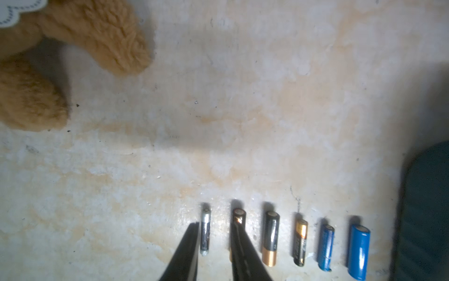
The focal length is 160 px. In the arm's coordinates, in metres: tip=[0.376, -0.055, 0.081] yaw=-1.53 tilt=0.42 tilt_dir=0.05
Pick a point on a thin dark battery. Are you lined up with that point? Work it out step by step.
Thin dark battery: pixel (204, 235)
Where the gripper would land: (220, 189)
Error right in the picture ≈ -0.016 m
Error up in the picture ≈ -0.044 m
Picture right, in the arm's axes = (cos(yaw), sin(yaw)) = (cos(-1.53), sin(-1.53)) = (0.041, -0.999)
Picture up, in the arm's axes = (-sin(yaw), cos(yaw)) = (0.999, 0.041)
Move = error right × picture right + error up × picture up = -0.016 × (0.041, -0.999) + (-0.044) × (0.999, 0.041) = (-0.045, 0.014) m
Target = tip + move = (0.376, -0.055) + (-0.045, 0.014) = (0.331, -0.041) m
Length of the move = √((-0.045)² + 0.014²) = 0.047 m
Lined up (within 0.02 m)? 0.047 ≥ 0.02, so no
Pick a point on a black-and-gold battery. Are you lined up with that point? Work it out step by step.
Black-and-gold battery: pixel (272, 216)
Where the gripper would land: (220, 189)
Error right in the picture ≈ 0.050 m
Error up in the picture ≈ -0.022 m
Picture right, in the arm's axes = (cos(yaw), sin(yaw)) = (cos(-1.53), sin(-1.53)) = (0.041, -0.999)
Picture up, in the arm's axes = (-sin(yaw), cos(yaw)) = (0.999, 0.041)
Move = error right × picture right + error up × picture up = 0.050 × (0.041, -0.999) + (-0.022) × (0.999, 0.041) = (-0.020, -0.051) m
Target = tip + move = (0.376, -0.055) + (-0.020, -0.051) = (0.356, -0.106) m
Length of the move = √((-0.020)² + (-0.051)²) = 0.055 m
Lined up (within 0.02 m)? 0.055 ≥ 0.02, so no
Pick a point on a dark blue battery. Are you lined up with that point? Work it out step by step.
Dark blue battery: pixel (326, 242)
Where the gripper would land: (220, 189)
Error right in the picture ≈ 0.106 m
Error up in the picture ≈ -0.048 m
Picture right, in the arm's axes = (cos(yaw), sin(yaw)) = (cos(-1.53), sin(-1.53)) = (0.041, -0.999)
Picture up, in the arm's axes = (-sin(yaw), cos(yaw)) = (0.999, 0.041)
Move = error right × picture right + error up × picture up = 0.106 × (0.041, -0.999) + (-0.048) × (0.999, 0.041) = (-0.044, -0.108) m
Target = tip + move = (0.376, -0.055) + (-0.044, -0.108) = (0.332, -0.163) m
Length of the move = √((-0.044)² + (-0.108)²) = 0.117 m
Lined up (within 0.02 m)? 0.117 ≥ 0.02, so no
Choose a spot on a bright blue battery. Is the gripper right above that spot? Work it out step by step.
Bright blue battery: pixel (359, 245)
Where the gripper would land: (220, 189)
Error right in the picture ≈ 0.135 m
Error up in the picture ≈ -0.049 m
Picture right, in the arm's axes = (cos(yaw), sin(yaw)) = (cos(-1.53), sin(-1.53)) = (0.041, -0.999)
Picture up, in the arm's axes = (-sin(yaw), cos(yaw)) = (0.999, 0.041)
Move = error right × picture right + error up × picture up = 0.135 × (0.041, -0.999) + (-0.049) × (0.999, 0.041) = (-0.043, -0.137) m
Target = tip + move = (0.376, -0.055) + (-0.043, -0.137) = (0.333, -0.192) m
Length of the move = √((-0.043)² + (-0.137)²) = 0.144 m
Lined up (within 0.02 m)? 0.144 ≥ 0.02, so no
